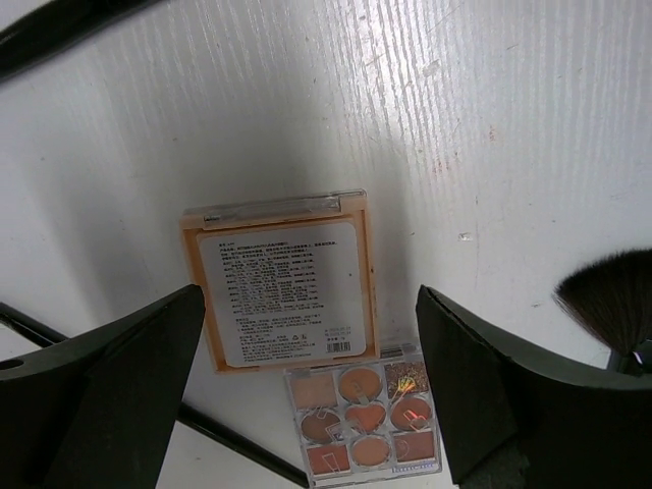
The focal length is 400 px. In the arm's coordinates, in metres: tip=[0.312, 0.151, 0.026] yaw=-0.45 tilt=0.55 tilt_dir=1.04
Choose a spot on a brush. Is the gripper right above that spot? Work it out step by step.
Brush: at (605, 295)
Where the gripper would land: (309, 286)
Offset right in the picture ≈ 0.122 m
Offset up in the picture ≈ -0.006 m
Picture right, in the arm's axes = (cos(yaw), sin(yaw)) = (cos(-0.45), sin(-0.45)) = (0.900, -0.435)
Picture up, in the arm's axes = (-sin(yaw), cos(yaw)) = (0.435, 0.900)
Move = offset right × picture right + offset up × picture up = 0.122 × (0.900, -0.435) + (-0.006) × (0.435, 0.900) = (0.107, -0.058) m
Target = tip + move = (0.312, 0.151) + (0.107, -0.058) = (0.419, 0.093) m
Distance to move = √(0.107² + (-0.058)²) = 0.122 m
Lined up (within 0.02 m)? 0.122 ≥ 0.02, so no
